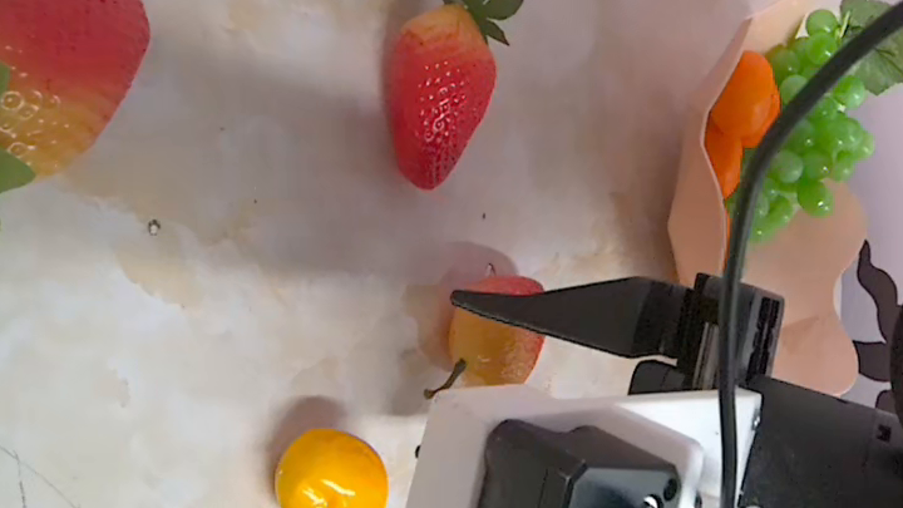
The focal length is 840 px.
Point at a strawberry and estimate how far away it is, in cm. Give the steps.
Pixel: (438, 70)
Edge pixels: (393, 42), (493, 91)
Apparent size = sqrt((493 - 393)^2 + (91 - 42)^2) = 111 px
Physical size ≈ 3.7 cm
Distance = focal length * physical size / apparent size = 840 * 3.7 / 111 = 28.0 cm
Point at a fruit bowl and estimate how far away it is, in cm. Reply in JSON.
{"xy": [798, 264], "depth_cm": 56.3}
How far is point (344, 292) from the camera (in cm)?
27.2
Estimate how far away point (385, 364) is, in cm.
28.7
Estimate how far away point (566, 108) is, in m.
0.390
